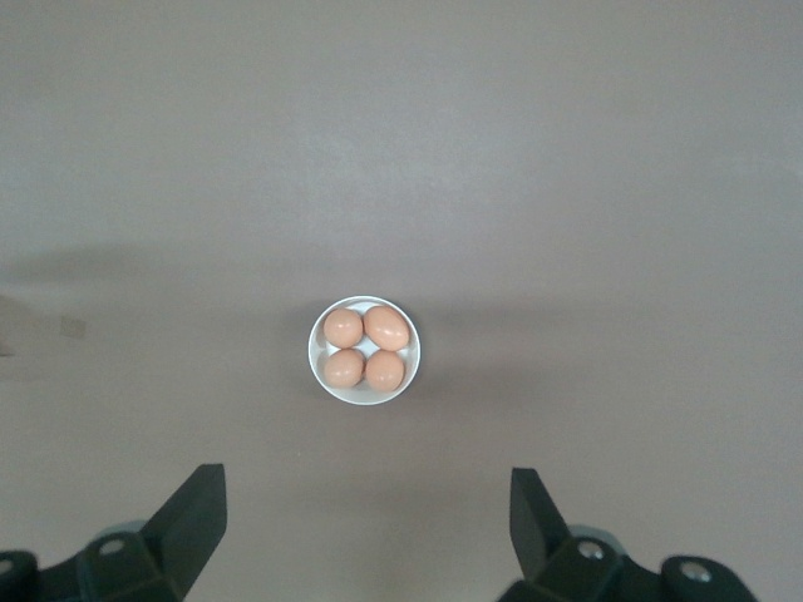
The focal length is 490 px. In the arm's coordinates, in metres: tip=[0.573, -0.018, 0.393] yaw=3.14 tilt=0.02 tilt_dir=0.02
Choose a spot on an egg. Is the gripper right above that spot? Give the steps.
Egg: pixel (385, 326)
Where the gripper would land: (398, 320)
Error right in the picture ≈ -0.013 m
Error up in the picture ≈ -0.006 m
Picture right, in the arm's axes = (cos(yaw), sin(yaw)) = (cos(3.14), sin(3.14)) = (-1.000, 0.002)
Picture up, in the arm's axes = (-sin(yaw), cos(yaw)) = (-0.002, -1.000)
Move = error right × picture right + error up × picture up = -0.013 × (-1.000, 0.002) + (-0.006) × (-0.002, -1.000) = (0.013, 0.006) m
Goal = tip + move = (0.573, -0.018) + (0.013, 0.006) = (0.586, -0.012) m
Length of the move = √(0.013² + 0.006²) = 0.014 m
Lined up (within 0.02 m)? 0.014 < 0.02, so yes
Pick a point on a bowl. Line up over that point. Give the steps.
Bowl: pixel (360, 395)
Where the gripper would land: (398, 320)
Error right in the picture ≈ -0.043 m
Error up in the picture ≈ -0.085 m
Picture right, in the arm's axes = (cos(yaw), sin(yaw)) = (cos(3.14), sin(3.14)) = (-1.000, 0.002)
Picture up, in the arm's axes = (-sin(yaw), cos(yaw)) = (-0.002, -1.000)
Move = error right × picture right + error up × picture up = -0.043 × (-1.000, 0.002) + (-0.085) × (-0.002, -1.000) = (0.043, 0.085) m
Goal = tip + move = (0.573, -0.018) + (0.043, 0.085) = (0.616, 0.067) m
Length of the move = √(0.043² + 0.085²) = 0.095 m
Lined up before moving (within 0.02 m)? 0.095 ≥ 0.02, so no
